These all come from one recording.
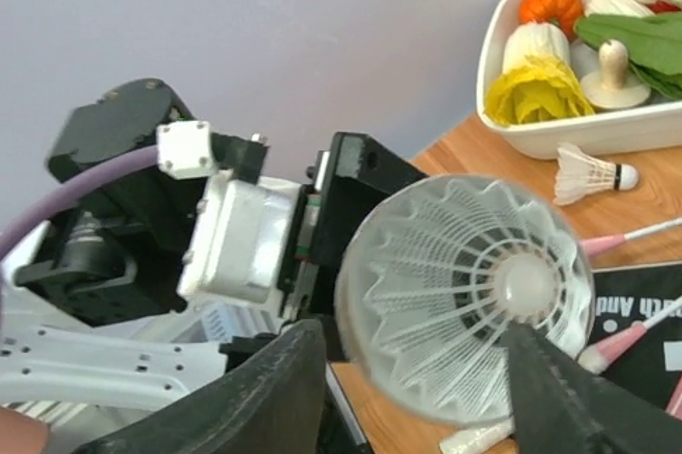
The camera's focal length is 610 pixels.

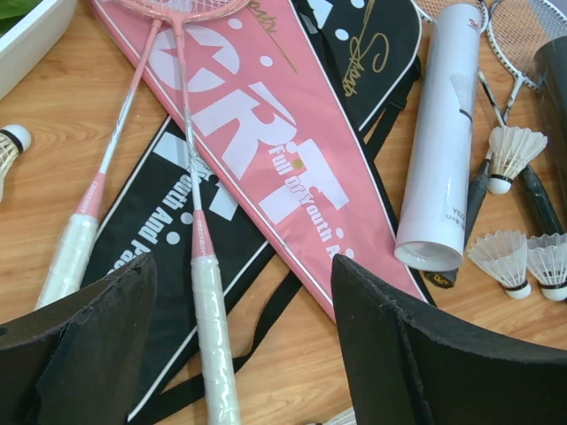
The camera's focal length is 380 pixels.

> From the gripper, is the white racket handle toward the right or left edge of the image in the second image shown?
Left
